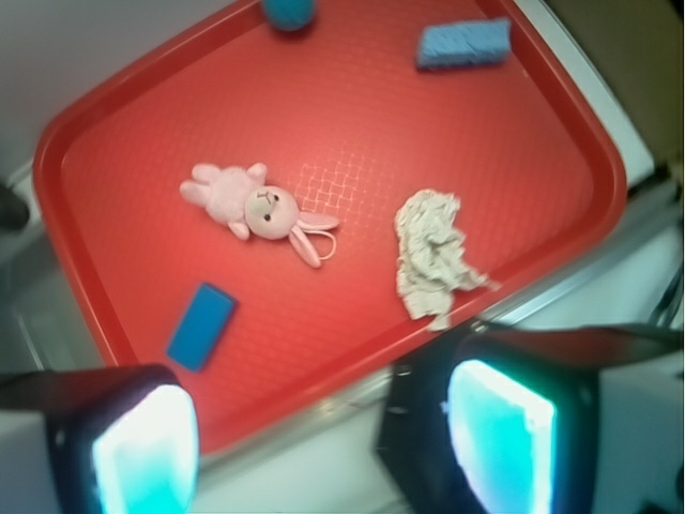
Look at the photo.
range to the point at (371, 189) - 0.257 metres
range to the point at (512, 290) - 0.230 metres
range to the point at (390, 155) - 0.258 metres
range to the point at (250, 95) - 0.271 metres
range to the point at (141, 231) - 0.271 metres
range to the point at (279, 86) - 0.269 metres
